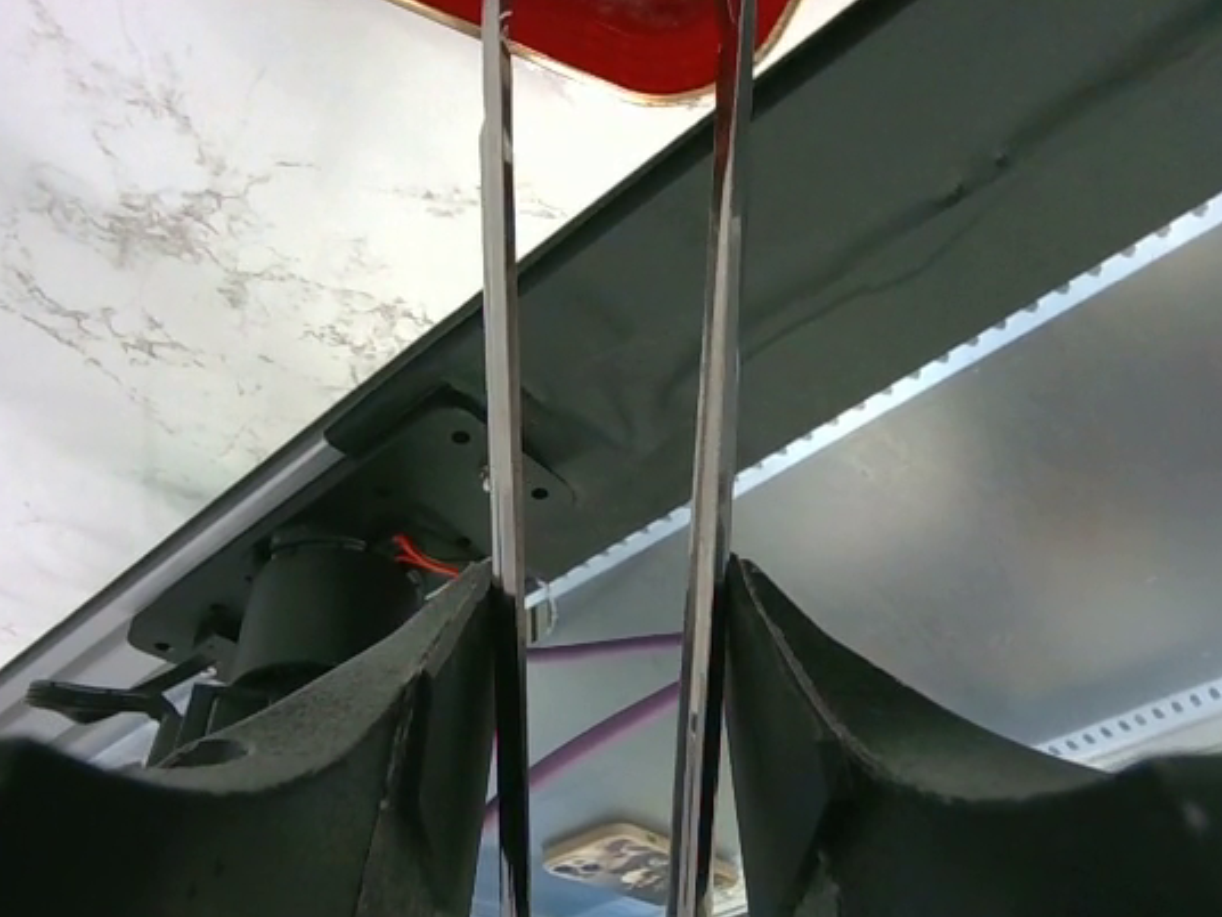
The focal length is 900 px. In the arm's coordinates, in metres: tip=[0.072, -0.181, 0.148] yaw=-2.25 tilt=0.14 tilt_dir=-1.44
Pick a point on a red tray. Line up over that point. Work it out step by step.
Red tray: at (596, 12)
Where the gripper would land: (561, 178)
Error right in the picture ≈ 0.010 m
Error up in the picture ≈ 0.045 m
Picture right, in the arm's axes = (cos(yaw), sin(yaw)) = (cos(-2.25), sin(-2.25)) = (-0.628, -0.778)
Picture up, in the arm's axes = (-sin(yaw), cos(yaw)) = (0.778, -0.628)
Move = error right * picture right + error up * picture up = 0.010 * (-0.628, -0.778) + 0.045 * (0.778, -0.628) = (0.029, -0.036) m
Target = tip + move = (0.072, -0.181) + (0.029, -0.036) = (0.101, -0.217) m
Distance to move = sqrt(0.029^2 + (-0.036)^2) = 0.046 m
Already lined up (within 0.02 m)? 0.046 >= 0.02, so no
